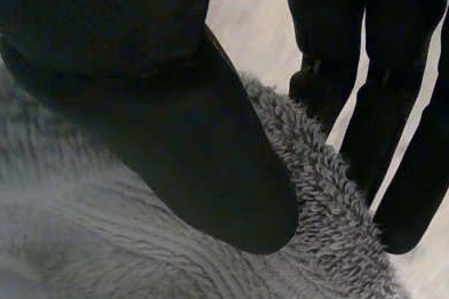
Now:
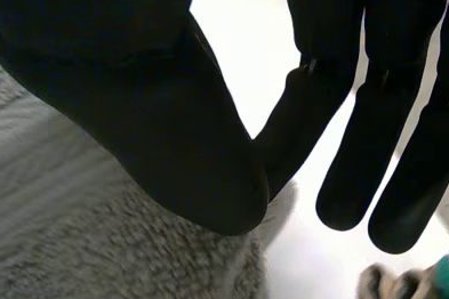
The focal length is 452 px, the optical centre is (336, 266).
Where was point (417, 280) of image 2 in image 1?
out of view
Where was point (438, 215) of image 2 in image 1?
out of view
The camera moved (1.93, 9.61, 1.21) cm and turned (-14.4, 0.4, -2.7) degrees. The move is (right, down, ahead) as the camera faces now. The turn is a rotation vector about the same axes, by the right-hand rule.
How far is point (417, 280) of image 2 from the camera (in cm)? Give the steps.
In image 1: out of view, so can't triangulate
Depth by eye ≈ 32.1 cm
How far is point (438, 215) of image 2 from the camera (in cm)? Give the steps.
In image 1: out of view, so can't triangulate
Depth by eye ≈ 62.2 cm
